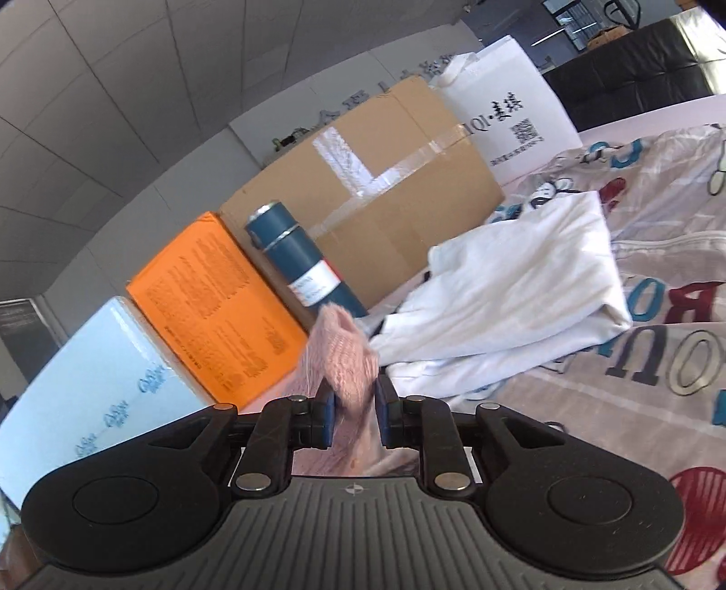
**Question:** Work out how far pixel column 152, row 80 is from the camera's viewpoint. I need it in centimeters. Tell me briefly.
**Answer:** In camera coordinates, pixel column 152, row 80 has a depth of 187 centimeters.

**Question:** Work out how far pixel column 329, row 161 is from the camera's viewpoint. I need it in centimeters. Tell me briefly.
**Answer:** In camera coordinates, pixel column 329, row 161 has a depth of 50 centimeters.

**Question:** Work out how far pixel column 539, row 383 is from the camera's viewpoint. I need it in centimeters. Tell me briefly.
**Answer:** In camera coordinates, pixel column 539, row 383 has a depth of 18 centimeters.

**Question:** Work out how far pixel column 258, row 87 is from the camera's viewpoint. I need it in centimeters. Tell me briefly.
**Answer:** In camera coordinates, pixel column 258, row 87 has a depth of 328 centimeters.

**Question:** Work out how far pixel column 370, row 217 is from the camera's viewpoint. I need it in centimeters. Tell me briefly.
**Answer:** In camera coordinates, pixel column 370, row 217 has a depth of 52 centimeters.

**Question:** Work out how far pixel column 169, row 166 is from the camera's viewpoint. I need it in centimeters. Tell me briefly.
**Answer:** In camera coordinates, pixel column 169, row 166 has a depth of 353 centimeters.

